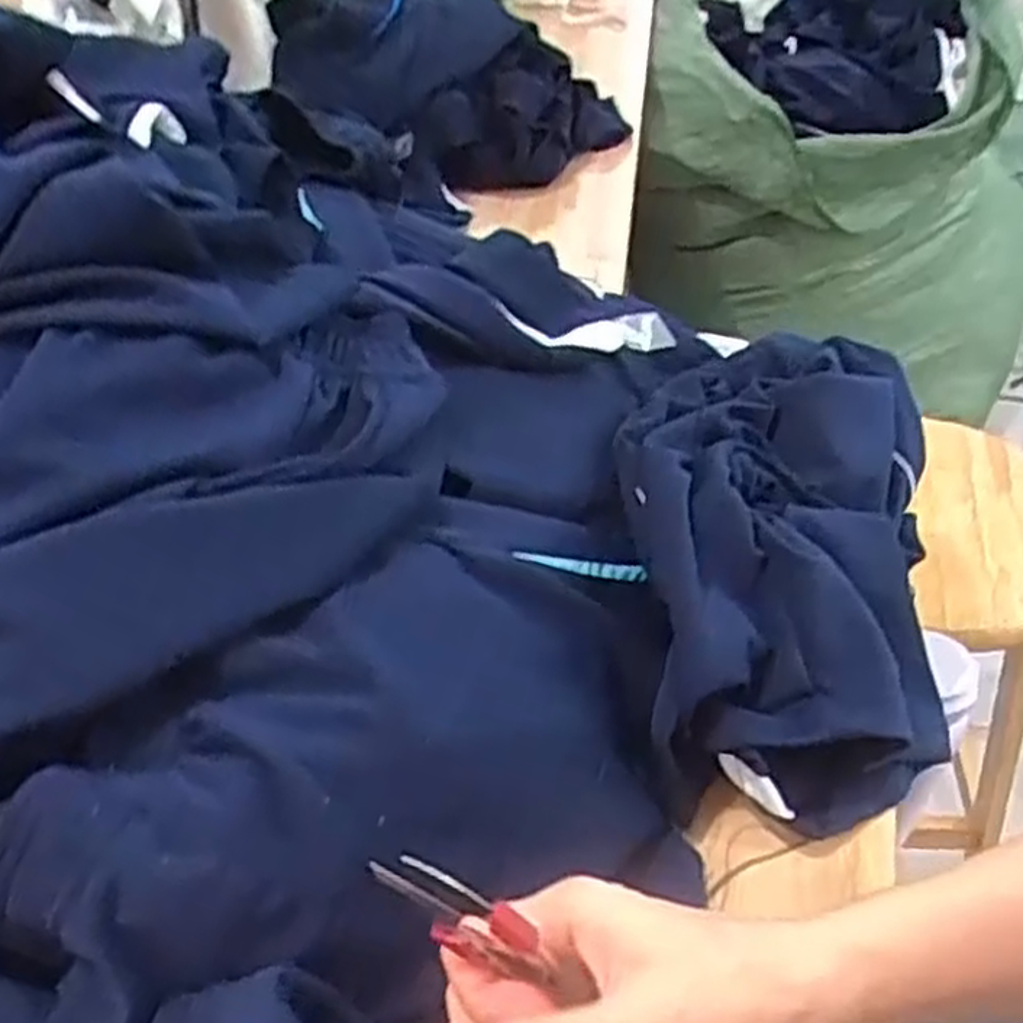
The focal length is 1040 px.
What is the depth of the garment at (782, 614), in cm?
60.4
